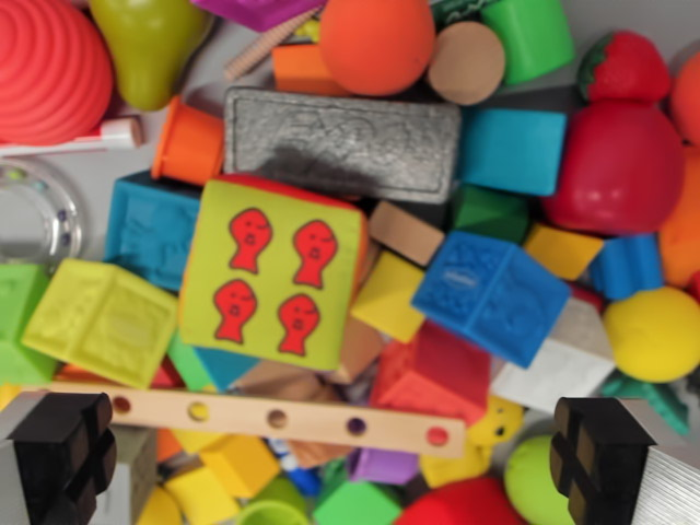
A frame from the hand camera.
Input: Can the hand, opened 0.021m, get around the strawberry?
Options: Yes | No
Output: No
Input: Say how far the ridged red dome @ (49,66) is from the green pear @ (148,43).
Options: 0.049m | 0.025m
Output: 0.049m
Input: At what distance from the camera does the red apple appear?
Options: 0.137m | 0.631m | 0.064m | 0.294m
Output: 0.294m
